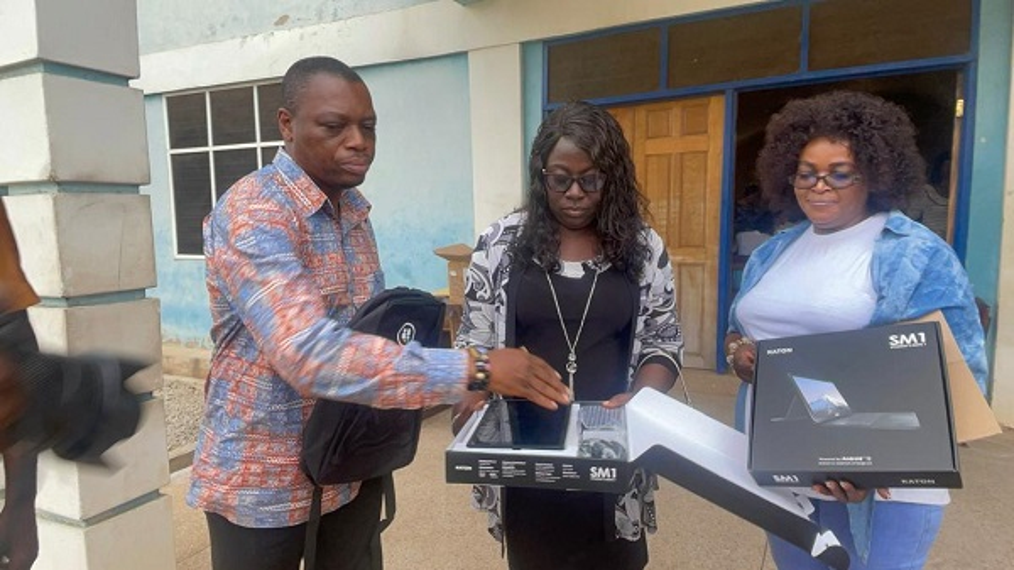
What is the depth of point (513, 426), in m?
1.407
